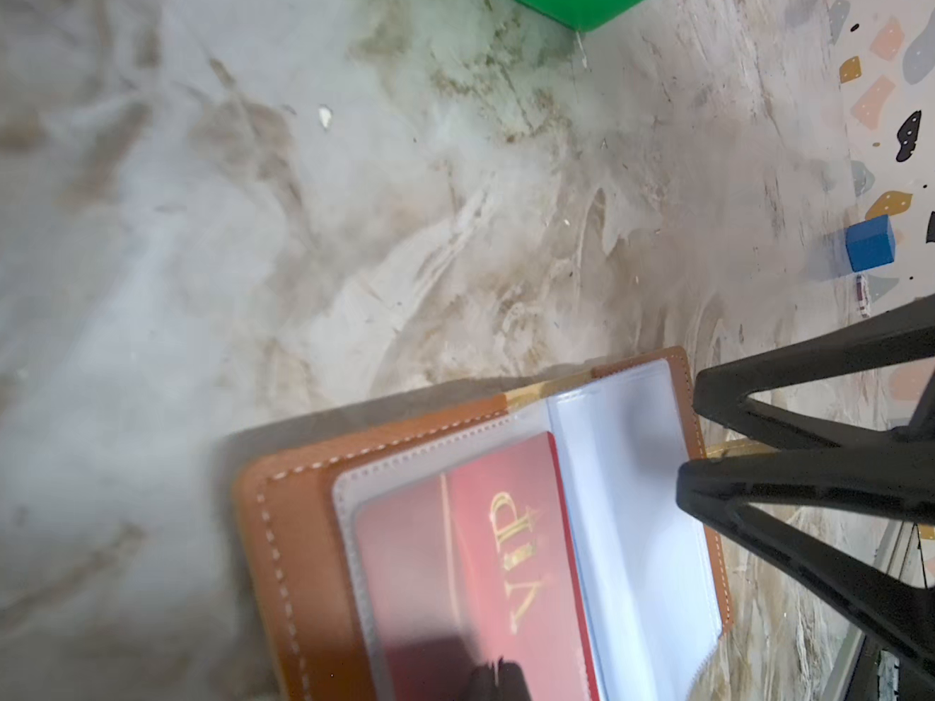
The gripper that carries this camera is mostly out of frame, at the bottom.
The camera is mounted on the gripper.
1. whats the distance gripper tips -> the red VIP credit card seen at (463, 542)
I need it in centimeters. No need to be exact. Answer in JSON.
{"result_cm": 3}
